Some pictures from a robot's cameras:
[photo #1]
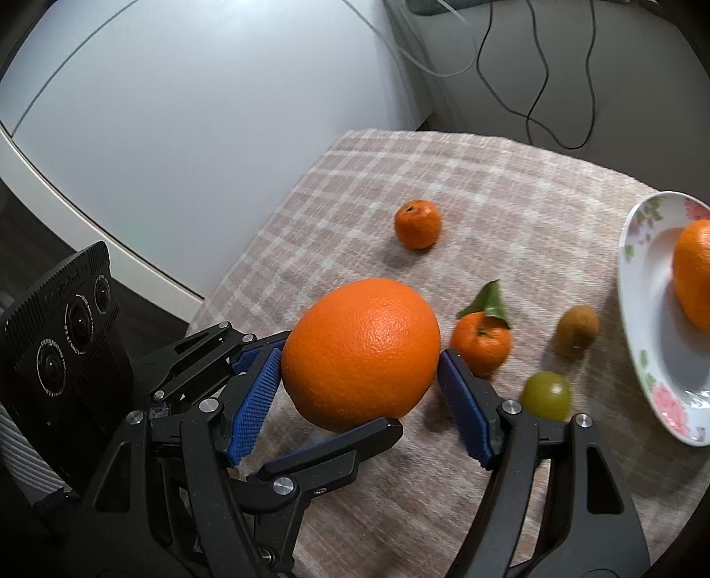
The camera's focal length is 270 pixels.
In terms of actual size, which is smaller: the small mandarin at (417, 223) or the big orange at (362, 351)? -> the small mandarin
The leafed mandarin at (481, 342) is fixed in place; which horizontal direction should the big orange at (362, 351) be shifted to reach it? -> right
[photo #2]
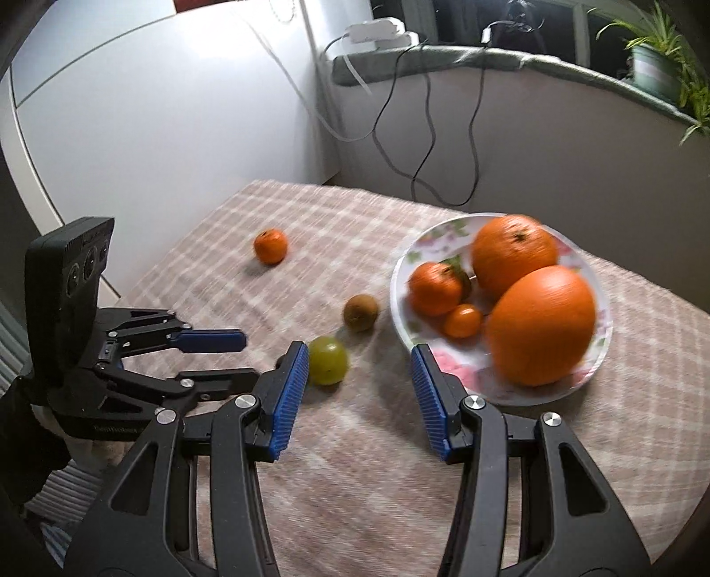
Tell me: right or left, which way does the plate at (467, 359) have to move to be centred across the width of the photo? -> left
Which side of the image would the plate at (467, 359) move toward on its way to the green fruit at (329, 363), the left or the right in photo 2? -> left
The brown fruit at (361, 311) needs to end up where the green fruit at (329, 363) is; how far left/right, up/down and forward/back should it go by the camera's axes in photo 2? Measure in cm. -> left: 2.2 cm, then down: 3.3 cm, then back: 2.7 cm
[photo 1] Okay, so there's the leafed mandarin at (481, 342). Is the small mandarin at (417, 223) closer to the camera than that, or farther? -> farther
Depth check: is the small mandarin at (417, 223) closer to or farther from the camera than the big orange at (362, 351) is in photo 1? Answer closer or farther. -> farther
